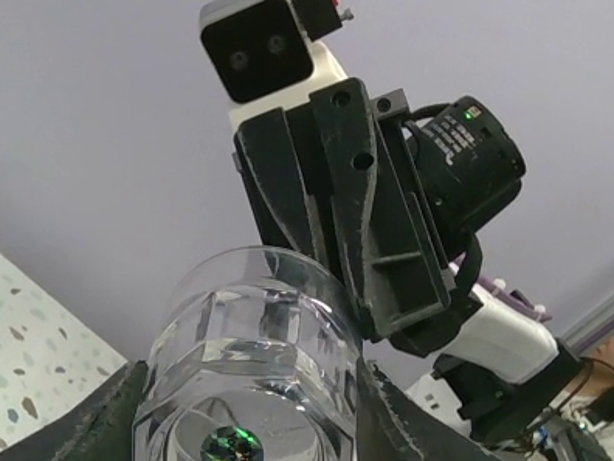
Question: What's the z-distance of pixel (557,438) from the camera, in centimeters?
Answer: 75.4cm

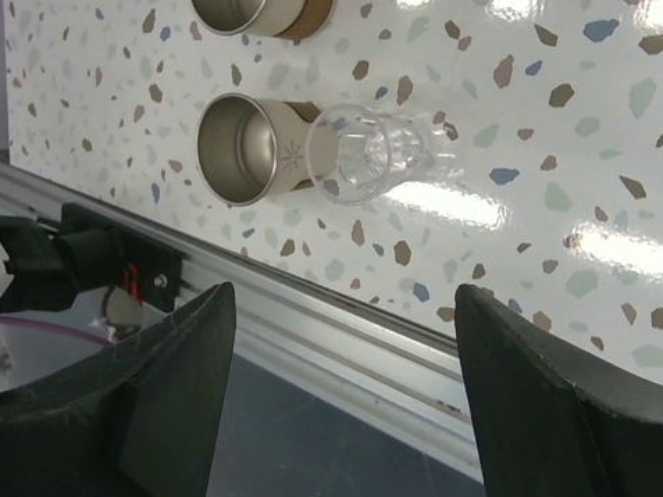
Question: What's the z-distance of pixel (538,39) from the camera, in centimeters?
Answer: 32.8cm

